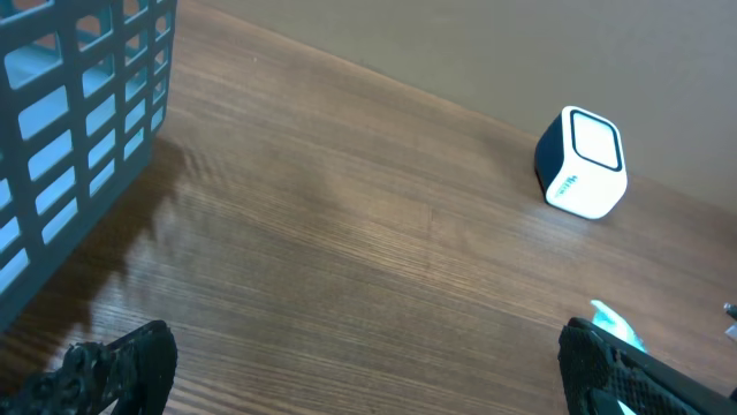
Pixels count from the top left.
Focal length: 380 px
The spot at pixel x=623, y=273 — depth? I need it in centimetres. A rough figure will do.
approx. 42 cm
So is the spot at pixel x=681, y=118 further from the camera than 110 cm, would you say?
no
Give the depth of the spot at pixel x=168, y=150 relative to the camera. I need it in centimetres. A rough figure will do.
approx. 32 cm
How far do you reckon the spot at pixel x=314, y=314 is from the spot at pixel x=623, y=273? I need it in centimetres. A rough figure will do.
approx. 36 cm
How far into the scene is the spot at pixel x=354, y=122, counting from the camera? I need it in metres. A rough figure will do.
approx. 0.45 m
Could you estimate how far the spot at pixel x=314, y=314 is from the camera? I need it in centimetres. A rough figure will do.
approx. 26 cm
